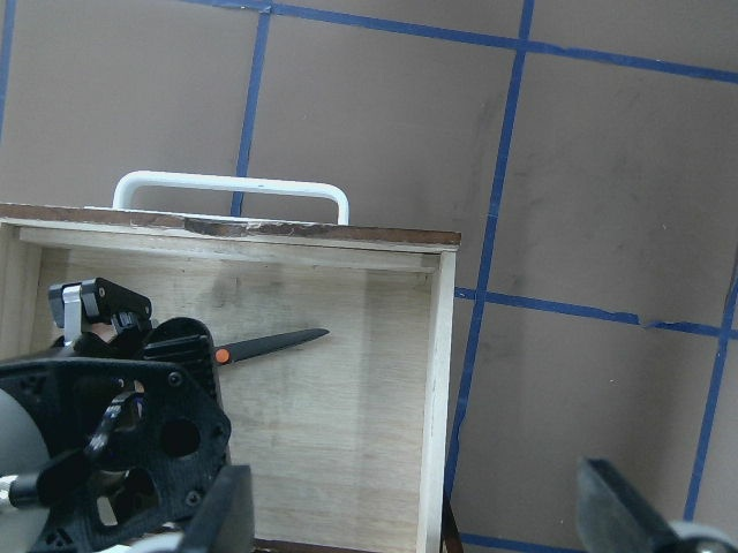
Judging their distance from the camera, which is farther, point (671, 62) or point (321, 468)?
point (671, 62)

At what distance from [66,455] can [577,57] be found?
0.514 metres

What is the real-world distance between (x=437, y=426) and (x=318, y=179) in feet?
0.869

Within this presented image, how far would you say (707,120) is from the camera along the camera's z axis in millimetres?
507

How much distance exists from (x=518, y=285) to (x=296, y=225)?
25.6 cm

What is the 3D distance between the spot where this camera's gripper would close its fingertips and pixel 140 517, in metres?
0.115

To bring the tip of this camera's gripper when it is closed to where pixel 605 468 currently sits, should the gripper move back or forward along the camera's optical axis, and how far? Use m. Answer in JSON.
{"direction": "back", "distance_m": 0.024}

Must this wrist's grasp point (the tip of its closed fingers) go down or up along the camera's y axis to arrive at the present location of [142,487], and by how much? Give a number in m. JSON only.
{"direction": "down", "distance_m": 0.027}

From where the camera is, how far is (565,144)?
509 mm

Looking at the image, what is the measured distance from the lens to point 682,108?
0.506 meters

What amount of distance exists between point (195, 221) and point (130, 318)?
11.6cm

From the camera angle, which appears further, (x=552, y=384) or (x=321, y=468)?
(x=552, y=384)

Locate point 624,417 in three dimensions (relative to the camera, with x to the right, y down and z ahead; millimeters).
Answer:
(243, 142, 520)

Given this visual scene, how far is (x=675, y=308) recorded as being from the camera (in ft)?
1.690

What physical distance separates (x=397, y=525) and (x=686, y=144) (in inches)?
17.11

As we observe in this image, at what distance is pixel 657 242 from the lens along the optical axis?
1.682 ft

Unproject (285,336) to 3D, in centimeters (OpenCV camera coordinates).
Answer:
(-6.9, 4.9, 40.4)

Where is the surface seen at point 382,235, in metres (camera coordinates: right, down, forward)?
(0.004, -0.025, 0.350)

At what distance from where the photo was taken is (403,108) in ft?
1.669

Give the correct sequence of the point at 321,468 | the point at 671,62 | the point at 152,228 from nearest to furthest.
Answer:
the point at 152,228, the point at 321,468, the point at 671,62

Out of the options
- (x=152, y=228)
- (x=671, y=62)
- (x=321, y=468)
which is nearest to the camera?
(x=152, y=228)

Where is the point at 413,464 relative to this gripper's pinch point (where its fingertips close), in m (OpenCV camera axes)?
(0.017, 0.084, 0.241)

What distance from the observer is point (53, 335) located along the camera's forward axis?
40.4 cm

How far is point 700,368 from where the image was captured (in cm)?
51.7

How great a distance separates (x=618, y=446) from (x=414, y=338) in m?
0.266

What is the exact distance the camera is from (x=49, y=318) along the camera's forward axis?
40.5cm

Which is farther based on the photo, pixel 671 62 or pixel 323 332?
pixel 671 62
